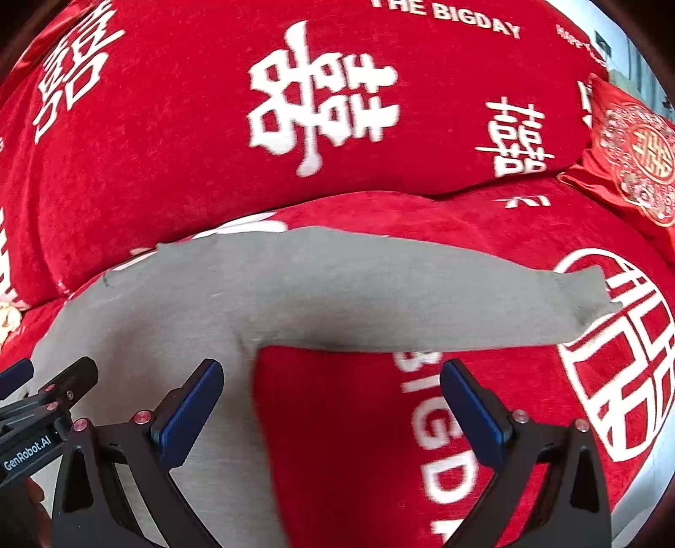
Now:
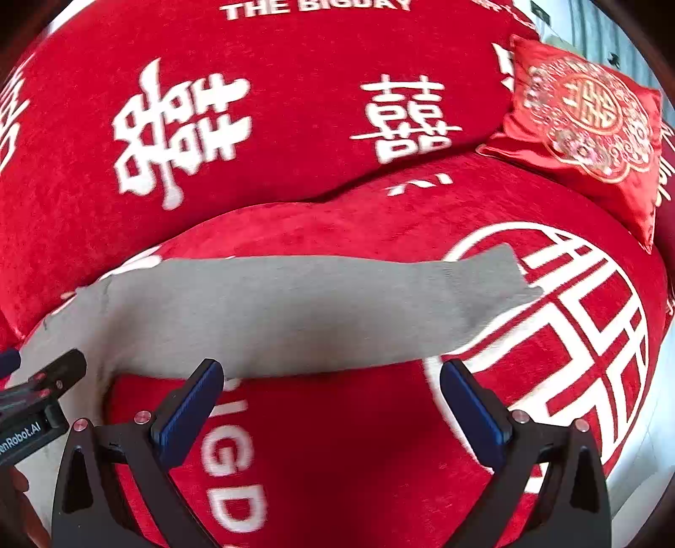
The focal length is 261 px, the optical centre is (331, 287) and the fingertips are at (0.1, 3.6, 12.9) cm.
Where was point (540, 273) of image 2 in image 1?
[617, 292]
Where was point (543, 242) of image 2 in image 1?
[617, 268]
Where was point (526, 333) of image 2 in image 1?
[610, 336]
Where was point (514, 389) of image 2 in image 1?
[603, 375]
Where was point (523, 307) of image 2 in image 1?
[608, 316]
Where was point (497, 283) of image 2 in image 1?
[594, 295]
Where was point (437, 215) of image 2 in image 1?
[544, 232]
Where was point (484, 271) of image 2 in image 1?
[585, 284]
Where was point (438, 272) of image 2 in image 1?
[554, 280]
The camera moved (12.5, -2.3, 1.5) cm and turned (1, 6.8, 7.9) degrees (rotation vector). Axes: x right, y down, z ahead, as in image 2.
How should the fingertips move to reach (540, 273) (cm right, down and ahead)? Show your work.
Match in image 1: (617, 292)
Lens distortion: too large to triangulate
Depth ≈ 19.4 cm
Right of the camera ≈ 20.6 cm
Down from the camera ≈ -1.4 cm
Offset = (right, down, depth) - fingertips = (20.6, -1.4, 19.4) - (0.1, 3.6, 12.9) = (20.5, -5.0, 6.5) cm
Is that point where the fingertips would close? no
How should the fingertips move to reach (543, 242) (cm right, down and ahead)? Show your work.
Match in image 1: (617, 268)
Lens distortion: too large to triangulate
Depth ≈ 21.7 cm
Right of the camera ≈ 23.9 cm
Down from the camera ≈ -5.1 cm
Offset = (right, down, depth) - fingertips = (23.9, -5.1, 21.7) - (0.1, 3.6, 12.9) = (23.8, -8.7, 8.8) cm
Is that point where the fingertips would close? no
